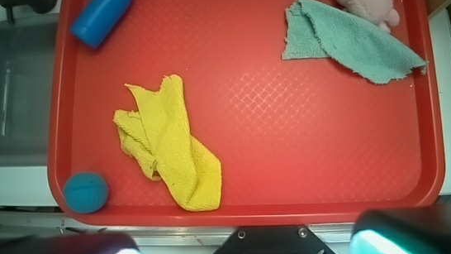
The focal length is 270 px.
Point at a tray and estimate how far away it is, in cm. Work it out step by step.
Position in the image: (272, 145)
Opposite edges: (53, 87), (436, 87)
Size in the image = 436 - 53 = 383 px
Actual size ≈ 41.8 cm
Depth = focal length * actual size / size in the image = 270 * 41.8 / 383 = 29.5 cm
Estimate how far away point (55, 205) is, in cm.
29.0
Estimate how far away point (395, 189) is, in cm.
29.4
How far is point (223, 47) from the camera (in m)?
0.303
